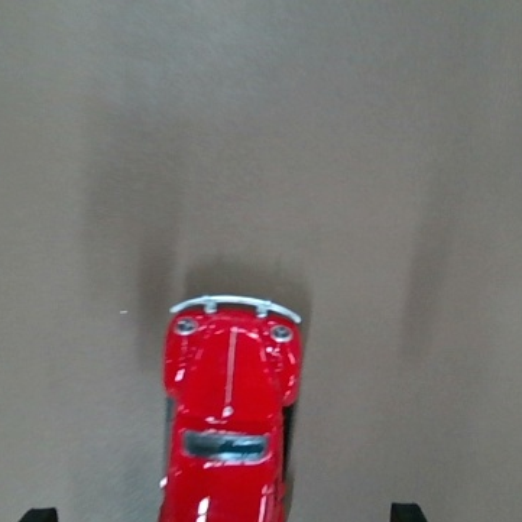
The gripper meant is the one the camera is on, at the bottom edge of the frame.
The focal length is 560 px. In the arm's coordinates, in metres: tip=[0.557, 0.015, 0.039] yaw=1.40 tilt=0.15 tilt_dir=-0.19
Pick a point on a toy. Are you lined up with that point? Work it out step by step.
Toy: at (224, 444)
Going straight down, the gripper lands at: (231, 488)
Offset right in the image ~ -0.002 m
Offset up in the image ~ 0.015 m
Image right, in the arm's axes = (cos(yaw), sin(yaw)) = (cos(1.40), sin(1.40)) = (0.170, 0.985)
Image up, in the arm's axes = (-sin(yaw), cos(yaw)) = (-0.985, 0.170)
Move = offset right * image right + offset up * image up = -0.002 * (0.170, 0.985) + 0.015 * (-0.985, 0.170) = (-0.015, 0.001) m
Target = tip + move = (0.557, 0.015) + (-0.015, 0.001) = (0.542, 0.016) m
Distance to move = sqrt((-0.015)**2 + 0.001**2) = 0.015 m
Lined up (within 0.02 m)? 0.015 < 0.02, so yes
